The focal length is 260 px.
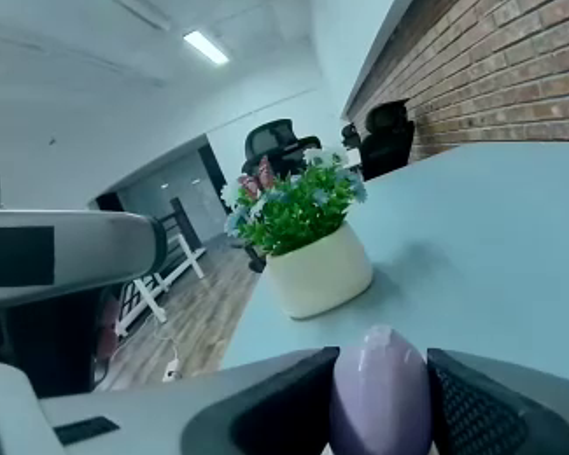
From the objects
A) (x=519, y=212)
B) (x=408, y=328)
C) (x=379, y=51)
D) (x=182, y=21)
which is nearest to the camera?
(x=408, y=328)

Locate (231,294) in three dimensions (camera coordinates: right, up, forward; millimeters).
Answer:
(-521, -642, 2656)

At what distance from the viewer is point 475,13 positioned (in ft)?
1.758

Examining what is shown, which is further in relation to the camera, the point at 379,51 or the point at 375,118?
the point at 379,51

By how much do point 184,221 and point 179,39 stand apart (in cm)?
282.6

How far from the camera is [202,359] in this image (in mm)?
1790

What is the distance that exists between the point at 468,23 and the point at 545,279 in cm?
93.2

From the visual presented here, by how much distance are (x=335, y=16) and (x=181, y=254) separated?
4.061 m

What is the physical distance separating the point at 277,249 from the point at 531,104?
0.784 m

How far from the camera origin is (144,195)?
16.452ft

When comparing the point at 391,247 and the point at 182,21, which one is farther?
the point at 182,21

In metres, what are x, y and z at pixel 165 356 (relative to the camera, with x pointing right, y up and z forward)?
(-1.000, -0.997, 2.097)

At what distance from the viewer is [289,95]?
164.47 inches

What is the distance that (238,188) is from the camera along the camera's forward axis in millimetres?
328

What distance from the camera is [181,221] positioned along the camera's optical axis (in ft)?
15.748

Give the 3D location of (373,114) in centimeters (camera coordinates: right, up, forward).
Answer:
(43.2, 59.7, 125.4)

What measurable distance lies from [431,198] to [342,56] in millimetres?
2273

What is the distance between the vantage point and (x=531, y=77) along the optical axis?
43.3 centimetres

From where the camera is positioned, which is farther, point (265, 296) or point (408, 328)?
point (265, 296)

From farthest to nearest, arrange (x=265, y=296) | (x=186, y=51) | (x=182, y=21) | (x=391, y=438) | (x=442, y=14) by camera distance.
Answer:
(x=186, y=51) → (x=182, y=21) → (x=442, y=14) → (x=265, y=296) → (x=391, y=438)

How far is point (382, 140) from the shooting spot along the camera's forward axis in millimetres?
1353

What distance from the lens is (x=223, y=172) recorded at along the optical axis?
15.091ft

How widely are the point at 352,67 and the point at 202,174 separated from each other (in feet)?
11.323
